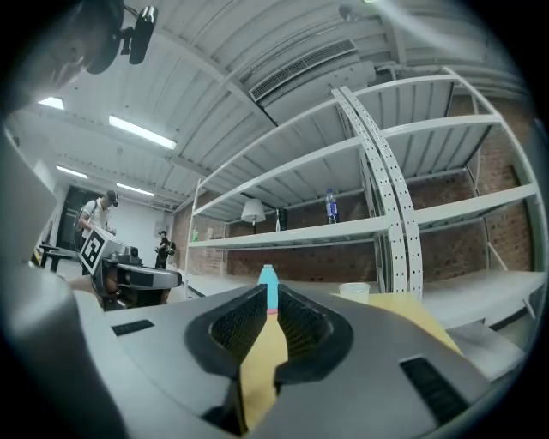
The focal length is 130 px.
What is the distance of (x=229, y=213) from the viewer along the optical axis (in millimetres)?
1567

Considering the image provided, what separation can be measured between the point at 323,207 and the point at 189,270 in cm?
335.5

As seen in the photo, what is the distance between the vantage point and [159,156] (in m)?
1.893

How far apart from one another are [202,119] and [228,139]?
57.4 centimetres

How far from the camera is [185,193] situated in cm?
392.9

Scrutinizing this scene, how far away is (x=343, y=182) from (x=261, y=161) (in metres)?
0.812

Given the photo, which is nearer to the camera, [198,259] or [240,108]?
[240,108]

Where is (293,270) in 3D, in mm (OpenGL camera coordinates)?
(221, -514, -1249)

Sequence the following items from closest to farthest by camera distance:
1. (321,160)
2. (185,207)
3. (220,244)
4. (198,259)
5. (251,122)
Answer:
(321,160) → (220,244) → (251,122) → (198,259) → (185,207)

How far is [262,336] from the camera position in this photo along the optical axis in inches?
8.51

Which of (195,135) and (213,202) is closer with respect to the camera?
(213,202)

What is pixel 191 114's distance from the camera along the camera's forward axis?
1440mm

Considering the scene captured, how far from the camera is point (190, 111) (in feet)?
4.527

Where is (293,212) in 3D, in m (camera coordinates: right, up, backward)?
(0.240, 0.081, -1.400)

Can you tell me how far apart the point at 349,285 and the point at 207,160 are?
3.146 metres

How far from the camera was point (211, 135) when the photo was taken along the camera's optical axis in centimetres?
191.8

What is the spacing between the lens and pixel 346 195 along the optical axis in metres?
1.040

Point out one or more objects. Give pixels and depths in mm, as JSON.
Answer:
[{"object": "cup", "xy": [353, 291], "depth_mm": 252}]
